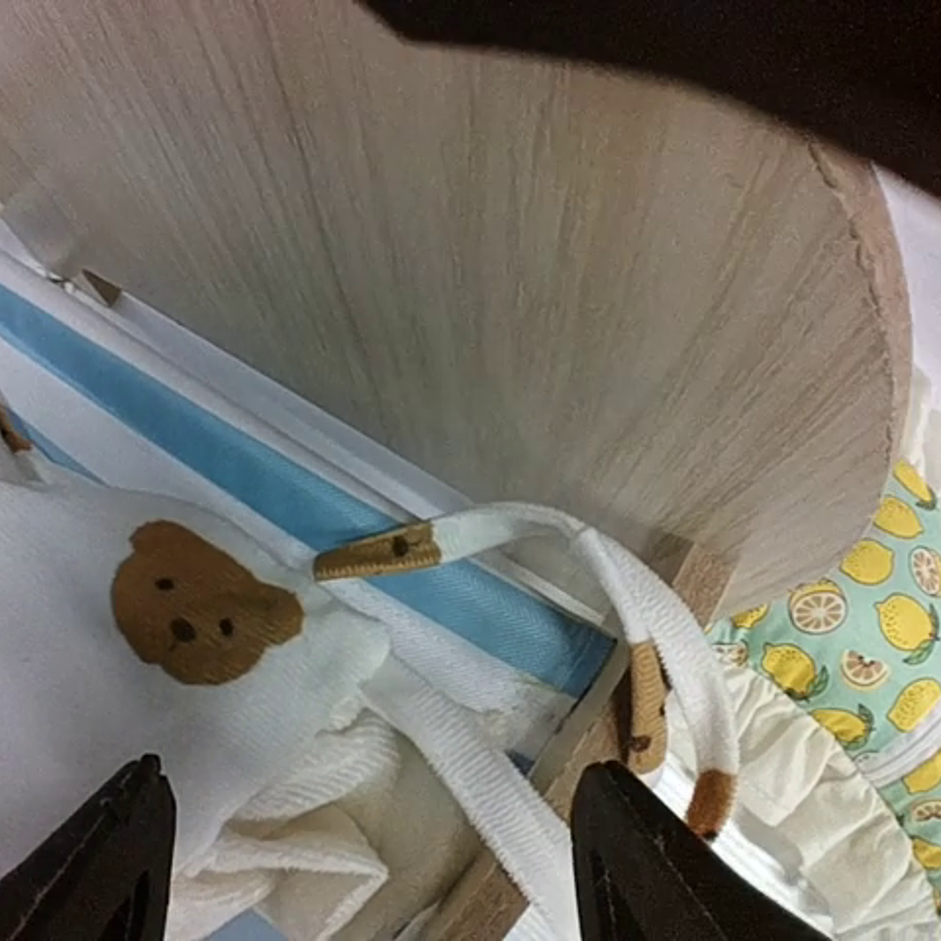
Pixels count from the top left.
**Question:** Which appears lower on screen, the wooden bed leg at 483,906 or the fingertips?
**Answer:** The wooden bed leg at 483,906 is lower in the shot.

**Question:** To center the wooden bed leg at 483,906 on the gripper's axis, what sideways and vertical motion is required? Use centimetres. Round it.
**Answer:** The in-plane displacement from the gripper axis to the wooden bed leg at 483,906 amounts to 2cm to the right and 5cm down.

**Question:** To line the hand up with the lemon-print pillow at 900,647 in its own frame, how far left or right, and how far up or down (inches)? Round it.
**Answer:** Move the gripper 7in to the right and 2in down.

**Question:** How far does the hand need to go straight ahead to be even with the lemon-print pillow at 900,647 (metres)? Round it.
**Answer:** Approx. 0.07m.

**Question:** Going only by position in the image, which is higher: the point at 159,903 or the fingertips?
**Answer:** The fingertips are higher in the image.

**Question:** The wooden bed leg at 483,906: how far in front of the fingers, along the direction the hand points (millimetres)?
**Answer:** It's 8mm.

